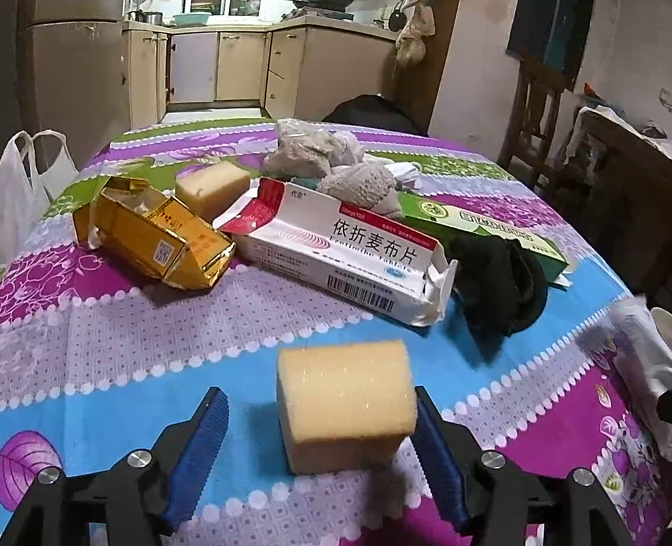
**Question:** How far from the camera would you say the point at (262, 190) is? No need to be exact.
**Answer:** 203 millimetres or so.

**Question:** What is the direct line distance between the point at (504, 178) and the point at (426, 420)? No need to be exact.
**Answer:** That's roughly 447 millimetres.

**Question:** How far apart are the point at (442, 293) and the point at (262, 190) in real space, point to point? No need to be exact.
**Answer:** Around 124 millimetres, point to point.

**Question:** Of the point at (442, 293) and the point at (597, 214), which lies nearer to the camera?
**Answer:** It's the point at (442, 293).

